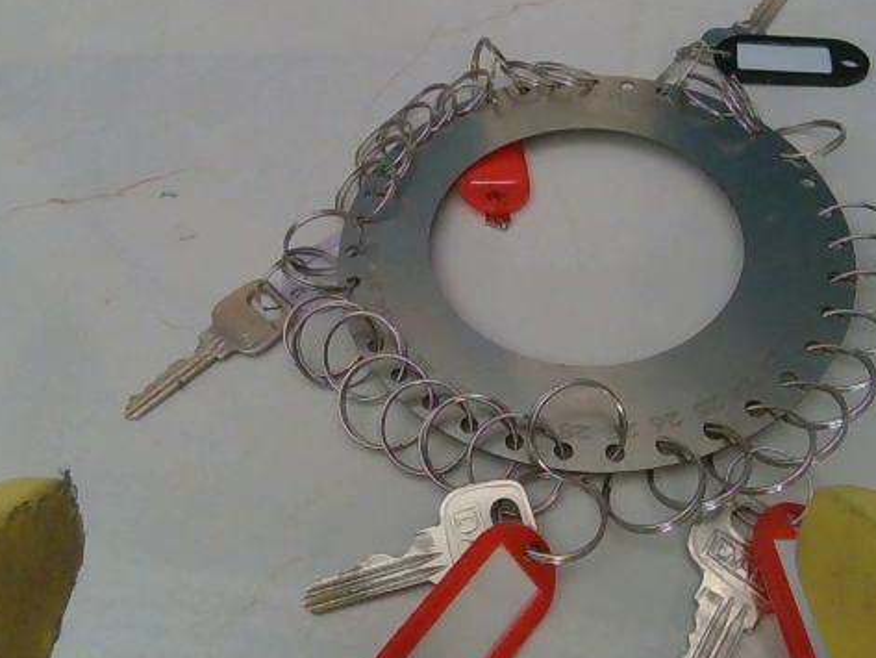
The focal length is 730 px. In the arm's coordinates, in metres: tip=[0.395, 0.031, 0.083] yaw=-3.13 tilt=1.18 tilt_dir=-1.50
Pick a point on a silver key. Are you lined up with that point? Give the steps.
Silver key: pixel (730, 599)
Where the gripper would land if lowered straight down: (479, 644)
Gap right in the image ≈ 0.050 m
Gap up in the image ≈ 0.007 m
Image right, in the arm's axes = (cos(yaw), sin(yaw)) = (cos(-3.13), sin(-3.13)) = (-1.000, -0.012)
Image up, in the arm's axes = (-sin(yaw), cos(yaw)) = (0.012, -1.000)
Move = gap right × image right + gap up × image up = 0.050 × (-1.000, -0.012) + 0.007 × (0.012, -1.000) = (-0.050, -0.008) m
Target = tip + move = (0.395, 0.031) + (-0.050, -0.008) = (0.345, 0.023) m
Distance to move = √((-0.050)² + (-0.008)²) = 0.051 m
Lined up (within 0.02 m)? 0.051 ≥ 0.02, so no
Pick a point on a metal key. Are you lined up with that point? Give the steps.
Metal key: pixel (471, 508)
Where the gripper would land if lowered straight down: (479, 644)
Gap right in the image ≈ -0.001 m
Gap up in the image ≈ 0.027 m
Image right, in the arm's axes = (cos(yaw), sin(yaw)) = (cos(-3.13), sin(-3.13)) = (-1.000, -0.012)
Image up, in the arm's axes = (-sin(yaw), cos(yaw)) = (0.012, -1.000)
Move = gap right × image right + gap up × image up = -0.001 × (-1.000, -0.012) + 0.027 × (0.012, -1.000) = (0.001, -0.027) m
Target = tip + move = (0.395, 0.031) + (0.001, -0.027) = (0.396, 0.004) m
Distance to move = √(0.001² + (-0.027)²) = 0.027 m
Lined up (within 0.02 m)? 0.027 ≥ 0.02, so no
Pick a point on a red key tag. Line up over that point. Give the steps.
Red key tag: pixel (471, 627)
Where the gripper would land if lowered straight down: (479, 644)
Gap right in the image ≈ -0.002 m
Gap up in the image ≈ 0.003 m
Image right, in the arm's axes = (cos(yaw), sin(yaw)) = (cos(-3.13), sin(-3.13)) = (-1.000, -0.012)
Image up, in the arm's axes = (-sin(yaw), cos(yaw)) = (0.012, -1.000)
Move = gap right × image right + gap up × image up = -0.002 × (-1.000, -0.012) + 0.003 × (0.012, -1.000) = (0.002, -0.003) m
Target = tip + move = (0.395, 0.031) + (0.002, -0.003) = (0.397, 0.028) m
Distance to move = √(0.002² + (-0.003)²) = 0.004 m
Lined up before the move (within 0.02 m)? 0.004 < 0.02, so yes
